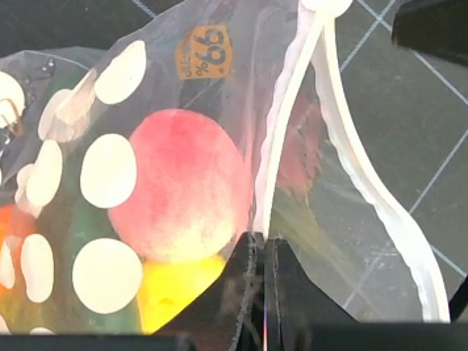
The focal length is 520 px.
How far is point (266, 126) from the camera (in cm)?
15.9
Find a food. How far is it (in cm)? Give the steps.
Location: (186, 209)
Edges: (164, 262), (205, 115)
Span in the image = √((205 − 164)² + (262 − 115)²) = 153 px
Actual span ≈ 5.5 cm
Distance from the camera = focal length × actual span / span in the image = 520 × 5.5 / 153 = 18.7 cm
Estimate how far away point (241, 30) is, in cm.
18.2
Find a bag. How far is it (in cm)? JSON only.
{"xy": [115, 170], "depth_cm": 20.1}
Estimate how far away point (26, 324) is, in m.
0.23
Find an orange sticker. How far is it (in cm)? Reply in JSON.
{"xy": [203, 53], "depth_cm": 19.1}
